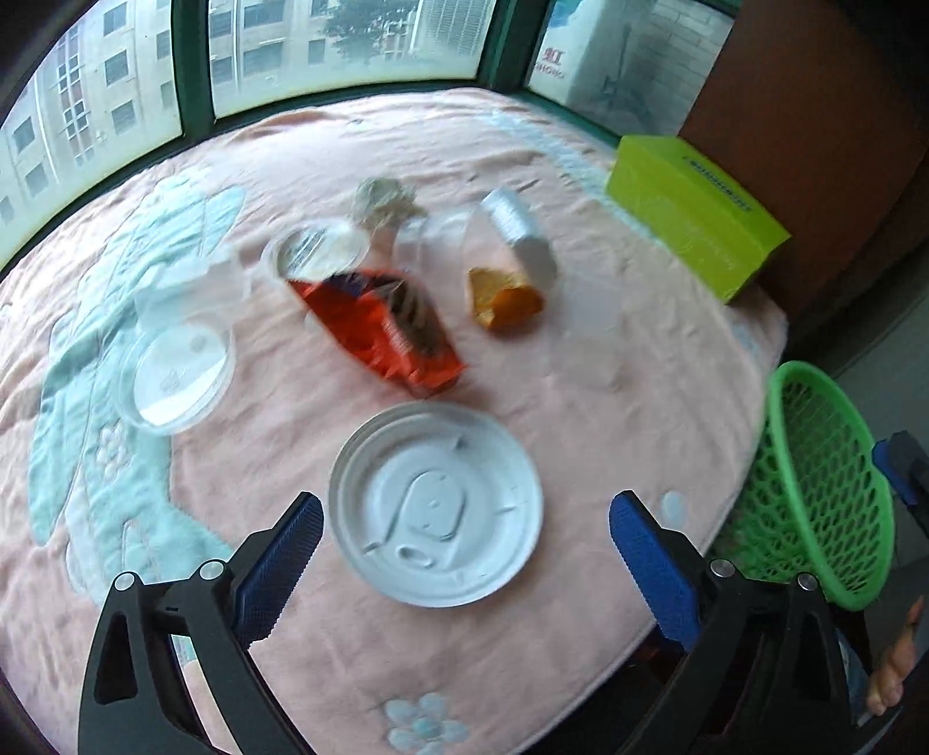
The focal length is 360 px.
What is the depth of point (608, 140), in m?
0.510
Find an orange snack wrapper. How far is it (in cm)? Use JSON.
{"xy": [378, 315], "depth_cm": 15.6}
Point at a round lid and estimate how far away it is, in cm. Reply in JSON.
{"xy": [434, 493], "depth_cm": 16.5}
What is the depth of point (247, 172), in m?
0.286
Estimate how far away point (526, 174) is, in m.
0.349
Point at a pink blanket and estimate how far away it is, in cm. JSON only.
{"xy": [508, 664], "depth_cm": 13.2}
